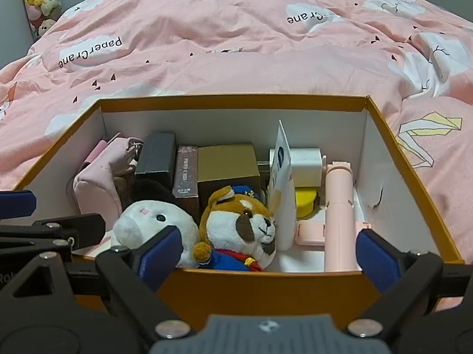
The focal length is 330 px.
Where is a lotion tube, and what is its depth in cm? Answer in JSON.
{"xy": [282, 194], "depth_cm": 27.3}
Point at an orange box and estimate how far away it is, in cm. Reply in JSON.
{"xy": [257, 289], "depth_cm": 14.9}
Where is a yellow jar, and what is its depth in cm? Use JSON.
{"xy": [306, 201], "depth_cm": 34.5}
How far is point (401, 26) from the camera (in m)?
0.67
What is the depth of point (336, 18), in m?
0.73
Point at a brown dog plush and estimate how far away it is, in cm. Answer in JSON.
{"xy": [241, 225], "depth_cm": 25.5}
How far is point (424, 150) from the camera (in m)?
0.31
